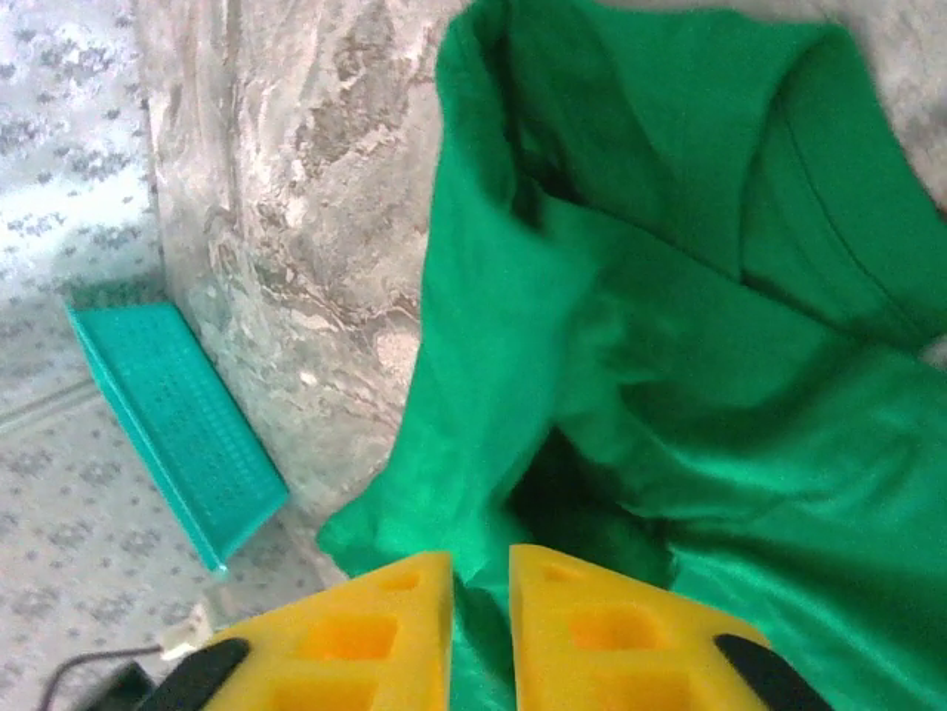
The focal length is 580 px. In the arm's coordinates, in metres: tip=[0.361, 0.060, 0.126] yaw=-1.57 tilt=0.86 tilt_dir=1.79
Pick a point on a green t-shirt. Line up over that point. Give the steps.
Green t-shirt: pixel (666, 372)
Spot straight below the gripper: (776, 337)
Gap right in the picture: about -0.026 m
Gap up in the picture: about -0.025 m
Picture right, in the arm's axes = (cos(yaw), sin(yaw)) = (cos(-1.57), sin(-1.57)) = (0.001, -1.000)
Picture up, in the arm's axes = (-sin(yaw), cos(yaw)) = (1.000, 0.001)
Move = gap right * picture right + gap up * picture up = -0.026 * (0.001, -1.000) + (-0.025) * (1.000, 0.001) = (-0.025, 0.026) m
Target = tip + move = (0.361, 0.060) + (-0.025, 0.026) = (0.336, 0.086) m
Length of the move = sqrt((-0.025)^2 + 0.026^2) = 0.036 m
Already lined up (within 0.02 m)? 0.036 >= 0.02, so no
